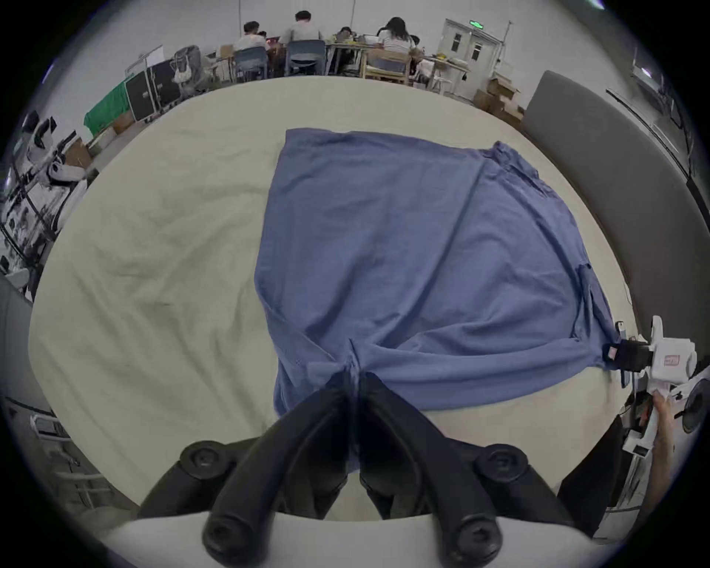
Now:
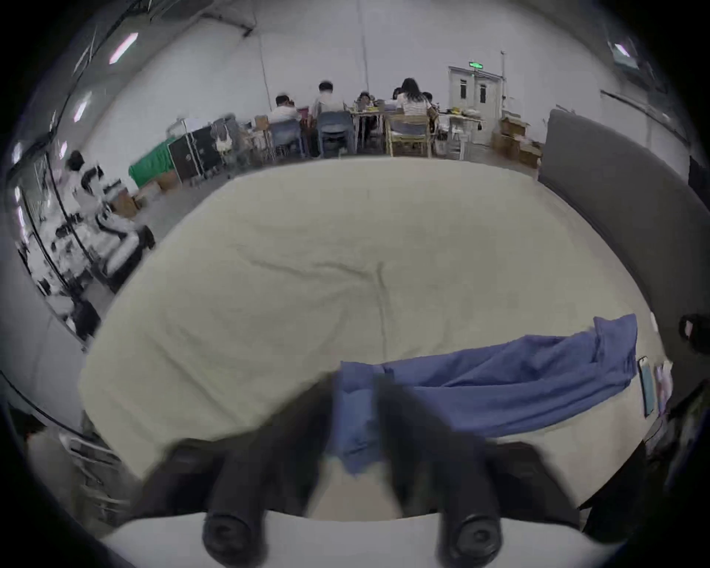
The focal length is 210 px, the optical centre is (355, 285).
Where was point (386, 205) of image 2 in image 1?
[339, 104]
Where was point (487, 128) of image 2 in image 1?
[473, 83]
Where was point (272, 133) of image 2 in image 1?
[237, 62]
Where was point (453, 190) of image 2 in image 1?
[421, 106]
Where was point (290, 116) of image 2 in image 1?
[257, 43]
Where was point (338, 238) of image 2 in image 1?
[272, 125]
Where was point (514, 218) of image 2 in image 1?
[488, 142]
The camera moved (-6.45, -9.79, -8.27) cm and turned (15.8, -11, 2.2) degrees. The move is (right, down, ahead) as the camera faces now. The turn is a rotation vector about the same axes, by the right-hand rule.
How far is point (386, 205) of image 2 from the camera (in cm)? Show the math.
Match in image 1: (339, 104)
Lens distortion: too large to triangulate
Estimated depth: about 62.3 cm
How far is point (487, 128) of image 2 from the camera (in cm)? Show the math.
Match in image 1: (473, 83)
Lens distortion: too large to triangulate
Estimated depth: about 401.0 cm
